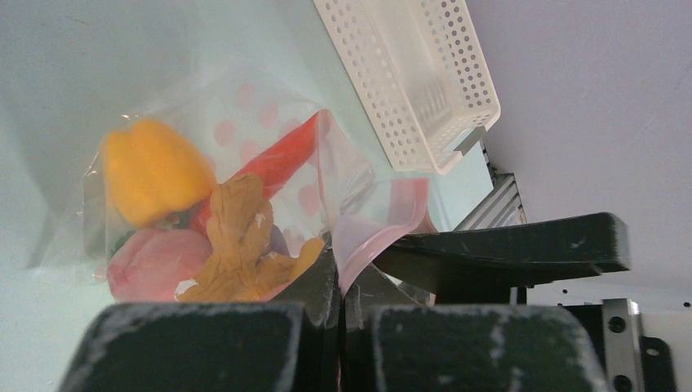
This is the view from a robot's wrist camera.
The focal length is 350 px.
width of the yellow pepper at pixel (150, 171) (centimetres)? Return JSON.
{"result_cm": 8.1}
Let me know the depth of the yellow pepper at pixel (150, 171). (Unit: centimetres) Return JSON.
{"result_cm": 28.1}
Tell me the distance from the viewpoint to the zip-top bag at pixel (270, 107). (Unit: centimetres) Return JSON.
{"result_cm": 40.2}
